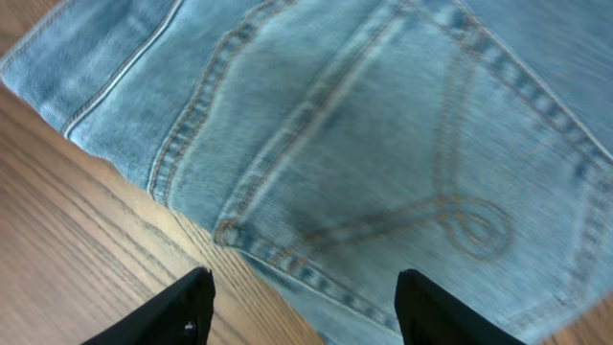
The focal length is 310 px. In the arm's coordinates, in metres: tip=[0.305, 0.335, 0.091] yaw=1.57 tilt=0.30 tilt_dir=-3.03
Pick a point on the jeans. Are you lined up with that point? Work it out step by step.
Jeans: pixel (371, 134)
Spot straight below the gripper: (309, 209)
Error right in the image ≈ 0.036 m
Error up in the image ≈ 0.045 m
Image right, in the arm's axes = (cos(yaw), sin(yaw)) = (cos(1.57), sin(1.57)) = (0.001, 1.000)
Image up, in the arm's axes = (-sin(yaw), cos(yaw)) = (-1.000, 0.001)
Move = error right × image right + error up × image up = 0.036 × (0.001, 1.000) + 0.045 × (-1.000, 0.001) = (-0.045, 0.036) m
Goal = tip + move = (0.305, 0.335) + (-0.045, 0.036) = (0.260, 0.371) m
Distance to move = √((-0.045)² + 0.036²) = 0.058 m
Lined up (within 0.02 m)? 0.058 ≥ 0.02, so no
